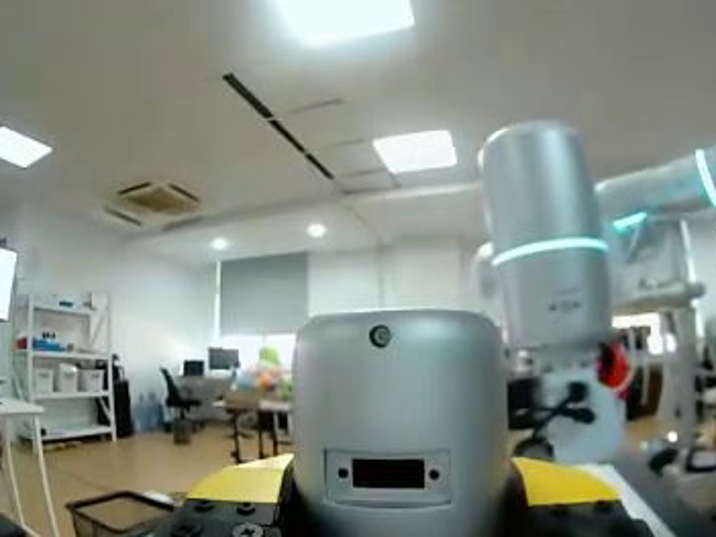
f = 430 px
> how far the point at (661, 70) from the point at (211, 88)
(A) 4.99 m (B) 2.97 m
B
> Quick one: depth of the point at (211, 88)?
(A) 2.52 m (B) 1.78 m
A
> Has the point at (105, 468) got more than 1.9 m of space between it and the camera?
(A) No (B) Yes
B
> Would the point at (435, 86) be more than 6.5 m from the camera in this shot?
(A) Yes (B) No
B
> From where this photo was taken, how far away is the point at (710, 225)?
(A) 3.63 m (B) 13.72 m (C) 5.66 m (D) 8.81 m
A
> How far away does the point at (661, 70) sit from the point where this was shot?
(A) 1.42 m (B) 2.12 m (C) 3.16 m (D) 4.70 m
B
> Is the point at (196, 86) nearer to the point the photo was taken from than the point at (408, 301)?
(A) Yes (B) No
A
